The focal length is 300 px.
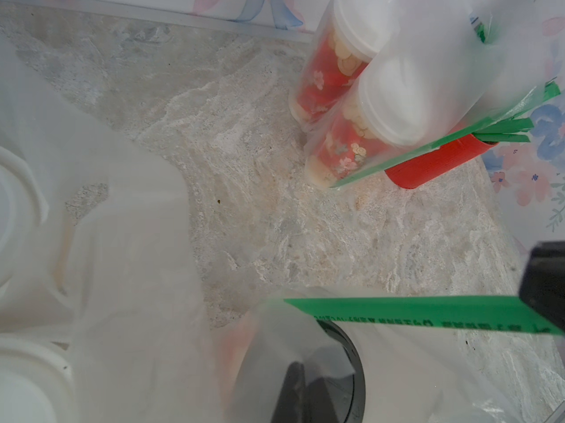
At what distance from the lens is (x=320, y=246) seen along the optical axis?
1.343ft

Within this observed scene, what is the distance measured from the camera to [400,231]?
46.4 cm

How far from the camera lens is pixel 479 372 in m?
0.451

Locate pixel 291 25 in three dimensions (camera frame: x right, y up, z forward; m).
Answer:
(0.017, 0.307, 0.518)

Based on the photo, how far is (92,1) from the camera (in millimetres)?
391

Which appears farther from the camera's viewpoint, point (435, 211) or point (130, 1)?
point (435, 211)

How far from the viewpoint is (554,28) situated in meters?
0.522

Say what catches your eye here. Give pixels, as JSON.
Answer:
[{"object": "back carrier bag", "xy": [465, 28]}]

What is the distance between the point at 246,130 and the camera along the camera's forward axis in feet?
1.371

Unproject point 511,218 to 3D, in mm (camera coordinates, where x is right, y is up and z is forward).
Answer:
(530, -15, 641)

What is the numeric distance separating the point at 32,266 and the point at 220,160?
0.247m

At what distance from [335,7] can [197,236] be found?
0.938ft

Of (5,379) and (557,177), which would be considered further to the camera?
(557,177)

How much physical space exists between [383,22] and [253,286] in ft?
1.037

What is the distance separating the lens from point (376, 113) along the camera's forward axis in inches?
11.09

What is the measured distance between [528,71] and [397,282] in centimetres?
30.0

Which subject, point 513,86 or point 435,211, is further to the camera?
point 435,211

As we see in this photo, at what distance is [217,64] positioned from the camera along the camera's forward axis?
42.9 cm
